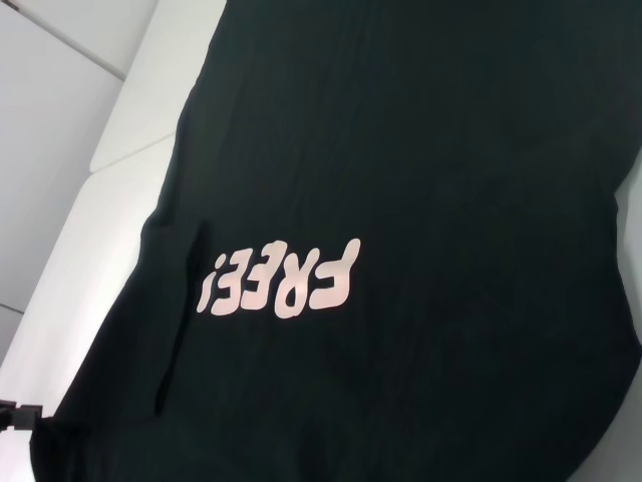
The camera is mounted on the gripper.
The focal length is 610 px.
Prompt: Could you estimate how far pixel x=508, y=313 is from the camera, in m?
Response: Approx. 0.276 metres

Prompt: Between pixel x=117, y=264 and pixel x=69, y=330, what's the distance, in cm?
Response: Approx. 9.2 centimetres

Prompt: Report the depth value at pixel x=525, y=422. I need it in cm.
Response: Approx. 24.8 centimetres

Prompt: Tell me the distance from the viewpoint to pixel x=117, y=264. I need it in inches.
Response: Approx. 25.3 inches

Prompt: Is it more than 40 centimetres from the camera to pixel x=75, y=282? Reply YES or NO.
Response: YES

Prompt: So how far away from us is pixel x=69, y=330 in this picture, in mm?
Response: Approx. 657 millimetres

